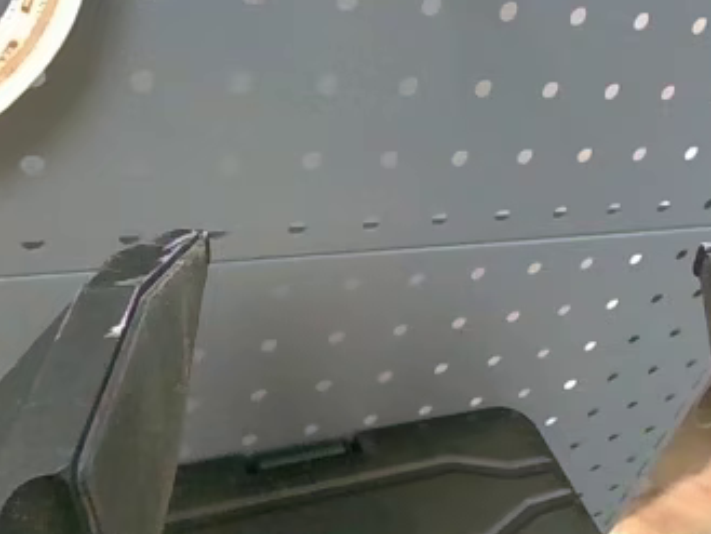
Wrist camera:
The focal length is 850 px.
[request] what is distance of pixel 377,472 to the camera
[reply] 30.6 cm
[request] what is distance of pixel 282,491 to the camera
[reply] 29.5 cm
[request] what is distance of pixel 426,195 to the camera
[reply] 25.4 cm
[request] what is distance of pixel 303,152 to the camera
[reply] 22.9 cm
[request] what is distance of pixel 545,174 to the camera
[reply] 26.7 cm
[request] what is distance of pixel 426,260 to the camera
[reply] 27.1 cm
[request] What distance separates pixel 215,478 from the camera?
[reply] 29.3 cm
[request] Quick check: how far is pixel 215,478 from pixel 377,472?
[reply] 5.6 cm
